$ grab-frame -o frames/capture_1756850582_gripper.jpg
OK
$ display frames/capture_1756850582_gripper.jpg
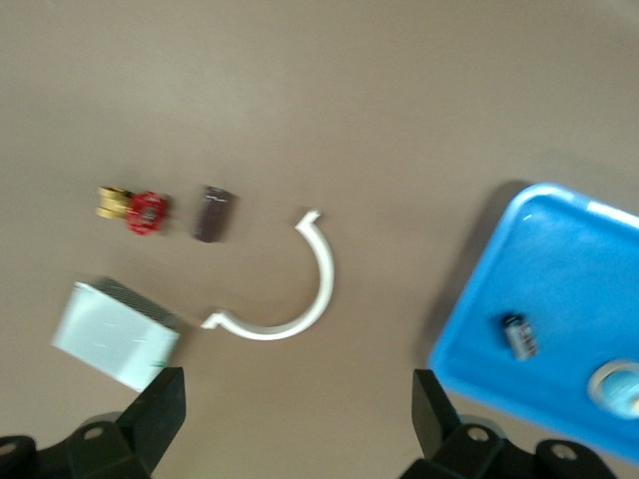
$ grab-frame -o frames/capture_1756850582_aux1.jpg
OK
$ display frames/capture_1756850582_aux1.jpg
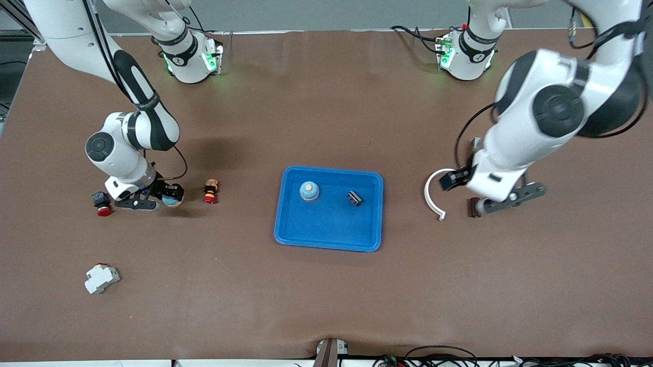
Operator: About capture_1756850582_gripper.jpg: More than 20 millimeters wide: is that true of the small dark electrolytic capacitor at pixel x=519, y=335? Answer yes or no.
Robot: Yes.
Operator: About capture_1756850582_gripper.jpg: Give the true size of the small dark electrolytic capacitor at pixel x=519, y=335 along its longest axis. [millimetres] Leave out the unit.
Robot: 55
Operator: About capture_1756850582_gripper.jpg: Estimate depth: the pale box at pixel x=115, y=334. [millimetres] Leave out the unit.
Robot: 471
